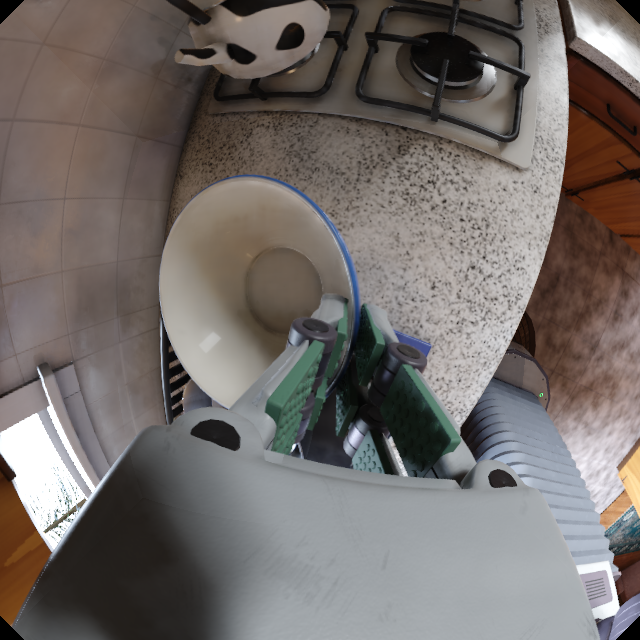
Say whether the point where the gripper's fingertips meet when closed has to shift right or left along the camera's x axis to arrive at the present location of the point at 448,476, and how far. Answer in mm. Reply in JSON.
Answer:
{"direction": "right", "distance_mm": 19}

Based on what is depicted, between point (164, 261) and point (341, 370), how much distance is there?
0.473ft

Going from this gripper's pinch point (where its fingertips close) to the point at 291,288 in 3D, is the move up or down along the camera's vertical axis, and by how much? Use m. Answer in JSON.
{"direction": "up", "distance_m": 0.042}

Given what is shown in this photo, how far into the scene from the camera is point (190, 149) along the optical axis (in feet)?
1.204

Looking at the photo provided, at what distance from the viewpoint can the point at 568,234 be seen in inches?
31.95

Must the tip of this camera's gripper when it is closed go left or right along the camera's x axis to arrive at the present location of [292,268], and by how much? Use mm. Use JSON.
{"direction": "left", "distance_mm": 31}

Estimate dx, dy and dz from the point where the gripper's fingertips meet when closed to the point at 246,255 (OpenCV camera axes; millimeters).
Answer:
(-68, -69, 69)

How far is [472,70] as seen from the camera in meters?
0.177

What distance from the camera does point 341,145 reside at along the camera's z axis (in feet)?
0.959

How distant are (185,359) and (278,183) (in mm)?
142

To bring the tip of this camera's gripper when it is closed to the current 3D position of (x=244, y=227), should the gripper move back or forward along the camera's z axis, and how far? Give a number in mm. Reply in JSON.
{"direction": "forward", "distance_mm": 50}

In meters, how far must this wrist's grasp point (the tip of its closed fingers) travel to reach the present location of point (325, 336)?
0.048

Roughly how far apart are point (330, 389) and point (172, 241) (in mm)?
144

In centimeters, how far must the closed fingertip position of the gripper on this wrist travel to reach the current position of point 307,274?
8.1

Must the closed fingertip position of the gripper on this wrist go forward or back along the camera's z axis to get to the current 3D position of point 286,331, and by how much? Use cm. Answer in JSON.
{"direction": "forward", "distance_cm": 7.8}

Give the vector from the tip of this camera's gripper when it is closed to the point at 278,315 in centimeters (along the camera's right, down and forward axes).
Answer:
(-4.3, -2.2, 7.8)

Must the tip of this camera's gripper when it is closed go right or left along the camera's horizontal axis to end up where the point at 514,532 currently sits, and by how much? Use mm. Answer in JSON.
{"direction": "right", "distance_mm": 21}

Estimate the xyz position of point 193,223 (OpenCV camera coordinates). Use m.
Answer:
(-0.087, -0.067, 0.159)

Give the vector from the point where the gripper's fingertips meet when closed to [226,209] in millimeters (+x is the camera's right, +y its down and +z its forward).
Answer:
(-74, -93, 32)

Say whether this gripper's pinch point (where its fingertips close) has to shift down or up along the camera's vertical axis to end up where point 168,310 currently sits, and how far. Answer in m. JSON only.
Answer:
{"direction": "up", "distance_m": 0.026}
